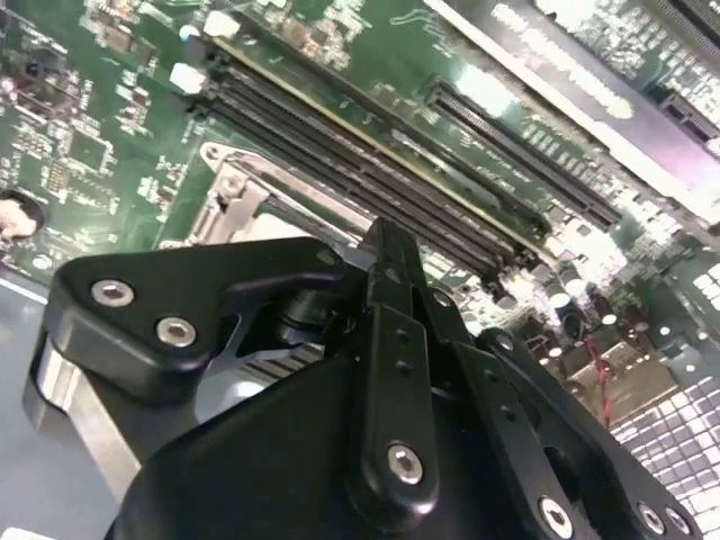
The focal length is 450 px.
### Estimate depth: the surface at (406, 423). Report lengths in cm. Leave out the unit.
7.0

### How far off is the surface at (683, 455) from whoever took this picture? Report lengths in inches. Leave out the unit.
7.2

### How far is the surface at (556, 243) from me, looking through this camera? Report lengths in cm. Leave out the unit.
17.0

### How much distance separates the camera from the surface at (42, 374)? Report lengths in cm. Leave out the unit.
7.4

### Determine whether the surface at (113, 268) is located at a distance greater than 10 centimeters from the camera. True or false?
False

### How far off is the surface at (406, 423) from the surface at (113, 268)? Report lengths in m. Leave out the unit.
0.056

